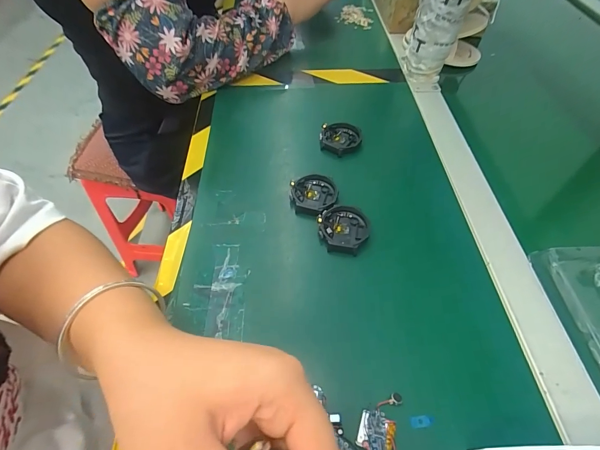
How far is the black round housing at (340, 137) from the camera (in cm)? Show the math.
Edge pixels: (319, 139), (362, 139)
True span: about 5.2 cm
Span in pixels = 362 - 319 = 43 px
Focal length: about 330 px
Depth = focal length * true span / span in pixels = 330 * 5.2 / 43 = 39.9 cm
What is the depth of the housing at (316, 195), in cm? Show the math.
Edge pixels: (289, 195), (338, 195)
True span: about 5.2 cm
Span in pixels = 338 - 289 = 49 px
Depth = focal length * true span / span in pixels = 330 * 5.2 / 49 = 35.0 cm
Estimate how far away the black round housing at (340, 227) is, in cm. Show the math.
Edge pixels: (317, 230), (369, 230)
True span: about 5.1 cm
Span in pixels = 369 - 317 = 52 px
Depth = focal length * true span / span in pixels = 330 * 5.1 / 52 = 32.4 cm
